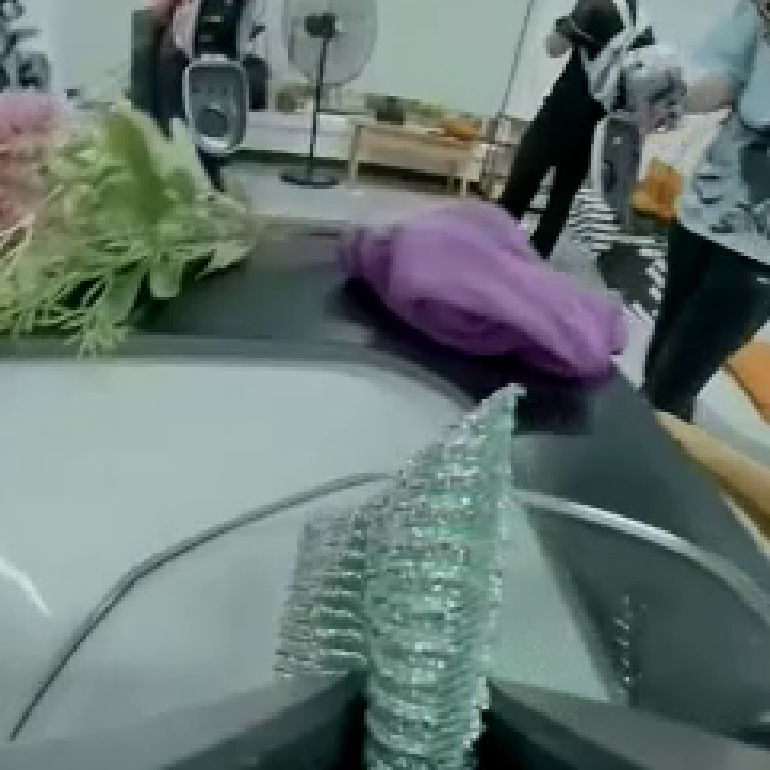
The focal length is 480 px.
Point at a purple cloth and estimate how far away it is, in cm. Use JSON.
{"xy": [490, 289], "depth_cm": 21.3}
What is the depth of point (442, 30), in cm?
296.1
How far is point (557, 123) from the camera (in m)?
2.054
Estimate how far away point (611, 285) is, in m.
2.649
